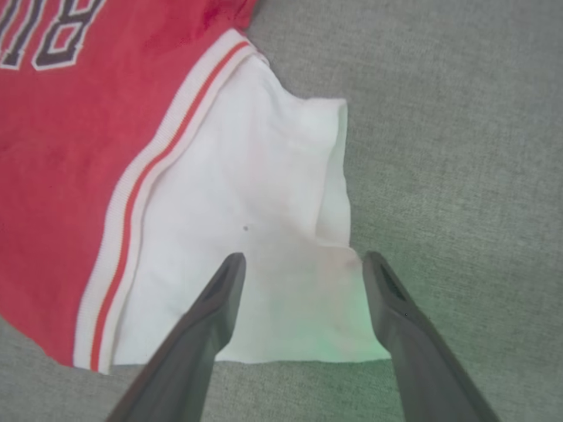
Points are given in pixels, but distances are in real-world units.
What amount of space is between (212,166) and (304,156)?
4.2 cm

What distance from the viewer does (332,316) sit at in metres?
0.119

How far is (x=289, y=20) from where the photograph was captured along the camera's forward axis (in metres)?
0.153

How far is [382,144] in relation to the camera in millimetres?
136

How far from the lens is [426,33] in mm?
145

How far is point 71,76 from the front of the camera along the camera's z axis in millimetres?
151

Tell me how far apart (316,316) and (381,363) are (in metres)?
0.039

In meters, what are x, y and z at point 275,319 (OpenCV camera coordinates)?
(-0.003, 0.046, 0.123)

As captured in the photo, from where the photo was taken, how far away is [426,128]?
0.135m

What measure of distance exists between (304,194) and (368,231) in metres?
0.036

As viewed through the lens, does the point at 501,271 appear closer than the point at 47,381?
Yes

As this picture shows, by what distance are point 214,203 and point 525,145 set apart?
14.8 cm

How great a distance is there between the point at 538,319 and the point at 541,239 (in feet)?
0.116

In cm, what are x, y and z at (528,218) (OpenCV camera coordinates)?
(11.3, 0.3, 12.4)

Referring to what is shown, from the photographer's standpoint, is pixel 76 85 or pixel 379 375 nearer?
pixel 379 375

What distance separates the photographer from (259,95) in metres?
0.132

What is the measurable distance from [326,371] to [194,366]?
85mm

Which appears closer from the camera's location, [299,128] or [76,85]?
[299,128]

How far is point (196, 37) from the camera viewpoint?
144mm

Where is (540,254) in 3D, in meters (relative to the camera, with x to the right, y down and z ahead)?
(0.116, 0.019, 0.121)

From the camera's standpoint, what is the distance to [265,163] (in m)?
0.125
